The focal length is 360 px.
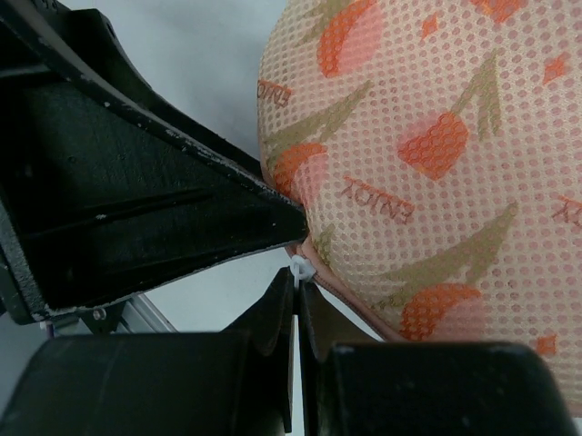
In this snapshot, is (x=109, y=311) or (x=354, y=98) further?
(x=109, y=311)

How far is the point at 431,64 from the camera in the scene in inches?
4.24

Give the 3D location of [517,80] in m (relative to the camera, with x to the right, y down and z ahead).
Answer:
(0.061, -0.040, 0.098)

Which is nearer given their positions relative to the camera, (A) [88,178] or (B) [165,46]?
(A) [88,178]

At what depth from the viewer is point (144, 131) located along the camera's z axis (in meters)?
0.102

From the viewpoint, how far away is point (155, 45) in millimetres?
293

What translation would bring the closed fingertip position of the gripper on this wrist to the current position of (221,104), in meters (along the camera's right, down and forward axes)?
(-0.055, -0.106, 0.114)

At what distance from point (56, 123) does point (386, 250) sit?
0.329 ft

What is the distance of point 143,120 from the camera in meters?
0.101

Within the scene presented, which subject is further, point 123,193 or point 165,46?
point 165,46

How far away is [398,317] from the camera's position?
110 millimetres

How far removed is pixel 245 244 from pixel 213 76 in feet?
0.624

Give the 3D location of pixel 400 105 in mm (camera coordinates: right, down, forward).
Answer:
(32, -37, 111)

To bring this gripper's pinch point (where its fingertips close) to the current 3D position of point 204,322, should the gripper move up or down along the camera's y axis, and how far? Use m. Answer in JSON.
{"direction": "down", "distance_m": 0.066}

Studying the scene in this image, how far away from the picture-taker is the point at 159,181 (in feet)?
0.353

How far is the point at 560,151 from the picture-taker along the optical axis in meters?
0.094

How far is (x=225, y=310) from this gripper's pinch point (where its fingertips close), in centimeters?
15.7

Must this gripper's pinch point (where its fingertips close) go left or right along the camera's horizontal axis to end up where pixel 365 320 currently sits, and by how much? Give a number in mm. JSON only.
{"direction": "right", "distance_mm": 24}

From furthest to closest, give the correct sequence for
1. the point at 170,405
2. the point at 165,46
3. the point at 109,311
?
the point at 109,311 → the point at 165,46 → the point at 170,405

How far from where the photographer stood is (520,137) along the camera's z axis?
3.82 inches

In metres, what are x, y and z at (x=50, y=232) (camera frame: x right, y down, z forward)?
(-0.069, 0.003, 0.099)

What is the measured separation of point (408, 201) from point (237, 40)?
20.0cm

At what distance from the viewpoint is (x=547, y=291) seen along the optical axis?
3.73 inches

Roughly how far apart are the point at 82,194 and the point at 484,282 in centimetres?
11.7

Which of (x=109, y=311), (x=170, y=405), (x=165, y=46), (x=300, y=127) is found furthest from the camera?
(x=109, y=311)

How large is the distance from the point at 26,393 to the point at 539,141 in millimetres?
116

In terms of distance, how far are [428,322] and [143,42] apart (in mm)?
316
